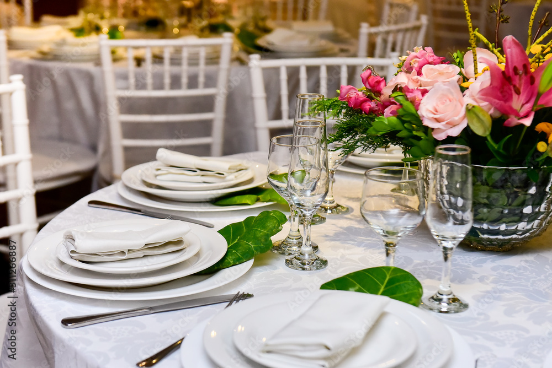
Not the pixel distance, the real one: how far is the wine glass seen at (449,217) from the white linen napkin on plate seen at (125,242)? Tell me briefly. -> Somewhere around 0.42 meters.
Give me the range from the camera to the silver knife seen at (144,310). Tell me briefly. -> Depth: 1.14 meters.
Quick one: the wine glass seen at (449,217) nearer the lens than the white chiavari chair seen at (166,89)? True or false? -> true
